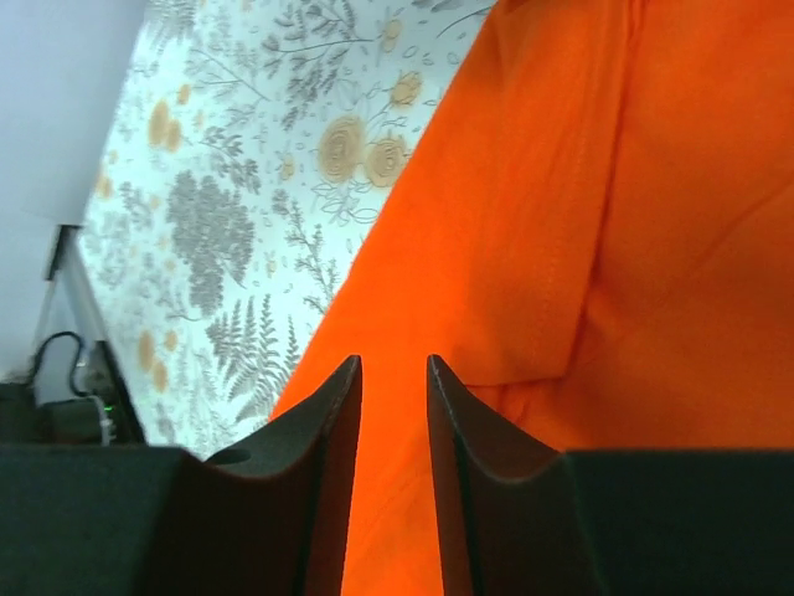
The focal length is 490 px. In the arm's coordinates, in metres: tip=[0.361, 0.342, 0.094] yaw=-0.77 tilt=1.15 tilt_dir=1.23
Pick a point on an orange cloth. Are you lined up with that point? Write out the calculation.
Orange cloth: at (579, 239)
Going straight down, the gripper lands at: (497, 363)
Offset right in the image ≈ 0.033 m
Offset up in the image ≈ 0.046 m
Image right, in the arm's axes = (cos(yaw), sin(yaw)) = (cos(-0.77), sin(-0.77)) = (0.718, -0.696)
Image up, in the arm's axes = (-sin(yaw), cos(yaw)) = (0.696, 0.718)
Move = offset right * image right + offset up * image up = 0.033 * (0.718, -0.696) + 0.046 * (0.696, 0.718) = (0.056, 0.010) m
Goal = tip + move = (0.361, 0.342) + (0.056, 0.010) = (0.417, 0.352) m
Length of the move = sqrt(0.056^2 + 0.010^2) = 0.057 m
Lined up (within 0.02 m)? 0.057 >= 0.02, so no
